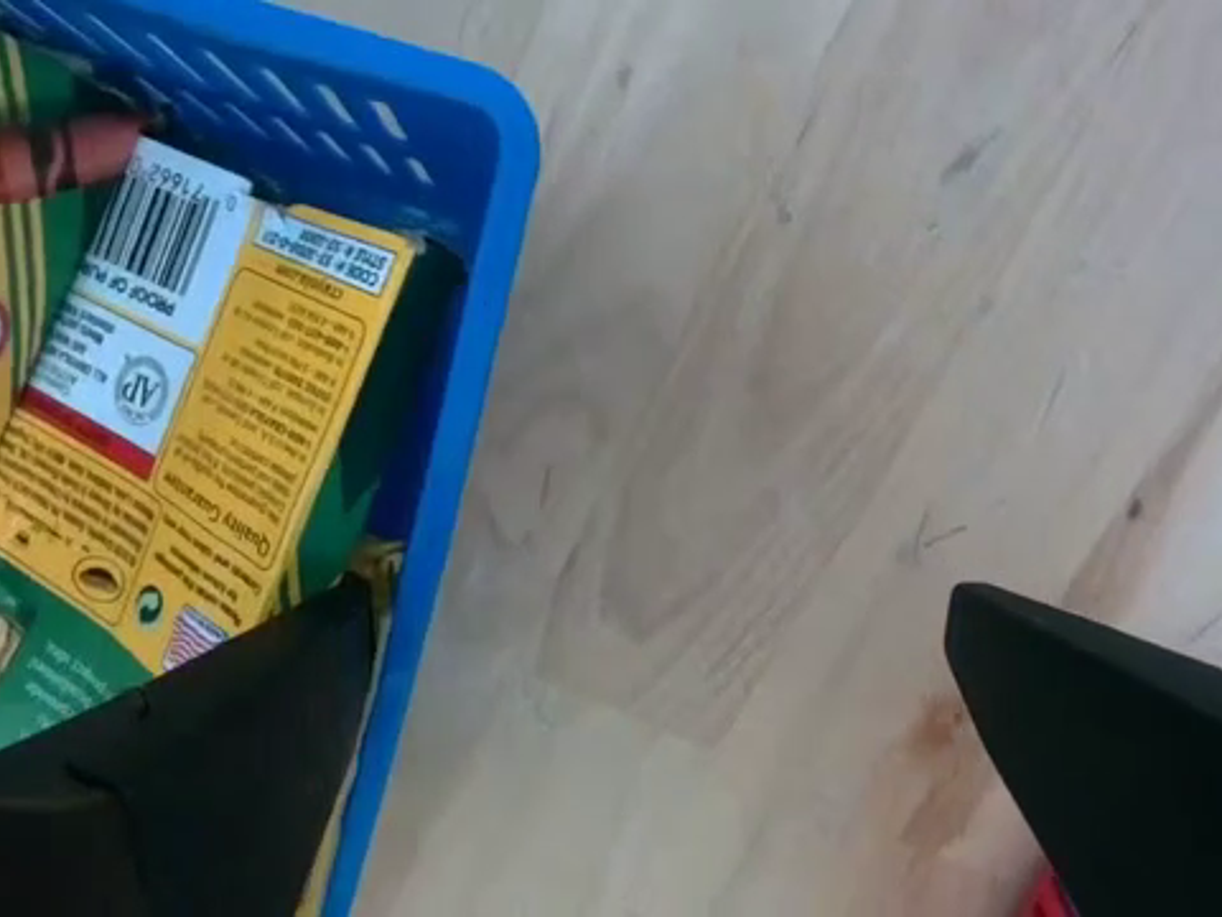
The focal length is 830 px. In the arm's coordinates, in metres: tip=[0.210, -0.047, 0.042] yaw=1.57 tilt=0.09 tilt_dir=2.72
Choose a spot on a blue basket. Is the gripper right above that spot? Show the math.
Blue basket: at (372, 128)
Where the gripper would land: (629, 493)
Offset right in the image: about -0.035 m
Offset up in the image: about 0.060 m
Image right, in the arm's axes = (cos(yaw), sin(yaw)) = (cos(1.57), sin(1.57)) = (0.001, 1.000)
Image up, in the arm's axes = (-sin(yaw), cos(yaw)) = (-1.000, 0.001)
Move = offset right * image right + offset up * image up = -0.035 * (0.001, 1.000) + 0.060 * (-1.000, 0.001) = (-0.060, -0.035) m
Target = tip + move = (0.210, -0.047) + (-0.060, -0.035) = (0.150, -0.082) m
Length of the move = sqrt((-0.060)^2 + (-0.035)^2) = 0.069 m
Lined up (within 0.02 m)? 0.069 >= 0.02, so no
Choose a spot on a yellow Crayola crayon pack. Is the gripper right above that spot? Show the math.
Yellow Crayola crayon pack: at (141, 543)
Where the gripper would land: (629, 493)
Offset right in the image: about -0.068 m
Offset up in the image: about 0.010 m, ignoring height (the point only appears below the landing spot because of the viewpoint)
Image right, in the arm's axes = (cos(yaw), sin(yaw)) = (cos(1.57), sin(1.57)) = (0.001, 1.000)
Image up, in the arm's axes = (-sin(yaw), cos(yaw)) = (-1.000, 0.001)
Move = offset right * image right + offset up * image up = -0.068 * (0.001, 1.000) + 0.010 * (-1.000, 0.001) = (-0.010, -0.068) m
Target = tip + move = (0.210, -0.047) + (-0.010, -0.068) = (0.200, -0.115) m
Length of the move = sqrt((-0.010)^2 + (-0.068)^2) = 0.069 m
Lined up (within 0.02 m)? 0.069 >= 0.02, so no
